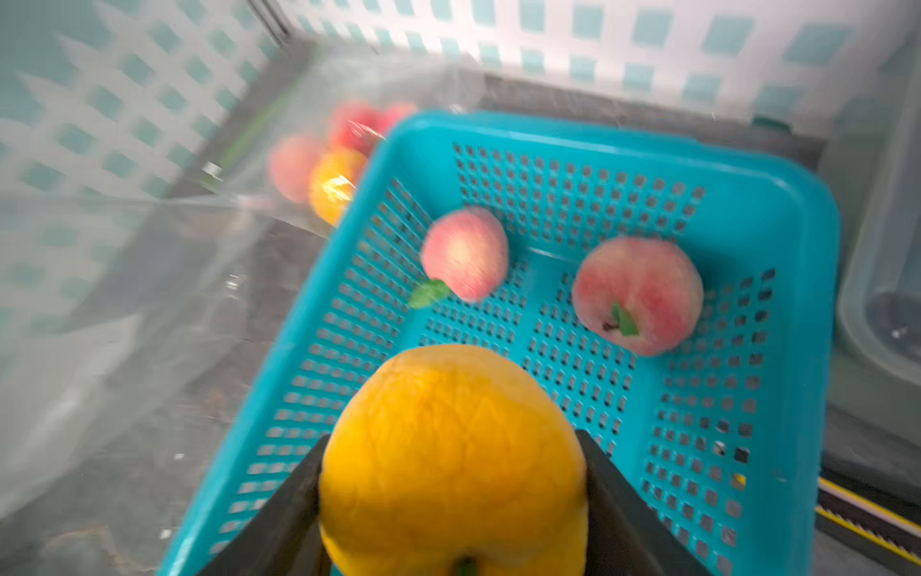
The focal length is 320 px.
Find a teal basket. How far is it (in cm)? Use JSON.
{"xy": [705, 418], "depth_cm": 18.1}
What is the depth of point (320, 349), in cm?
22.6
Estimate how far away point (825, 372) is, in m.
0.135
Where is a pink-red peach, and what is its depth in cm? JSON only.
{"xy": [465, 246], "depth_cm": 24.1}
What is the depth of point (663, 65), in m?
0.334
